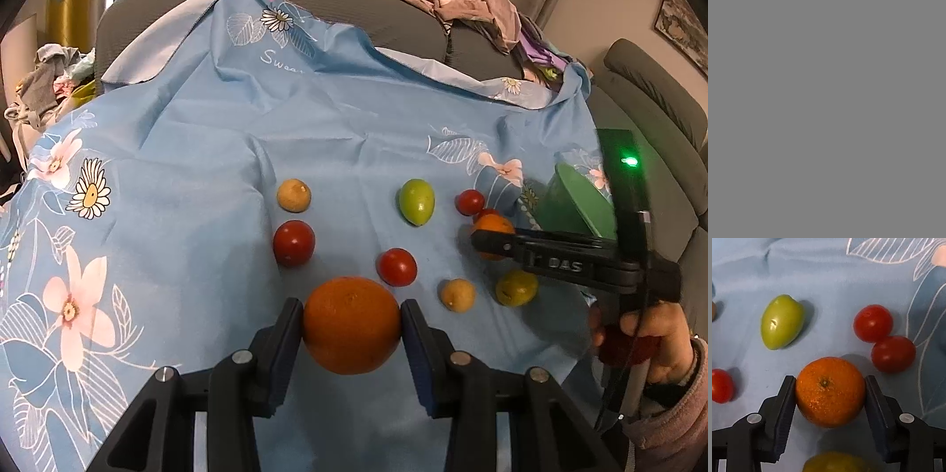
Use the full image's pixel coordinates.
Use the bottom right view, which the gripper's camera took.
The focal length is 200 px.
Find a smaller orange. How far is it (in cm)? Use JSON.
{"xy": [830, 392], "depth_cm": 9.9}
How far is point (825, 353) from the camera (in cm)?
15.2
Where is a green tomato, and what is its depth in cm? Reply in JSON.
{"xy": [782, 321], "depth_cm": 14.6}
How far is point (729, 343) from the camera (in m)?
0.18
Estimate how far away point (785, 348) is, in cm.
16.2
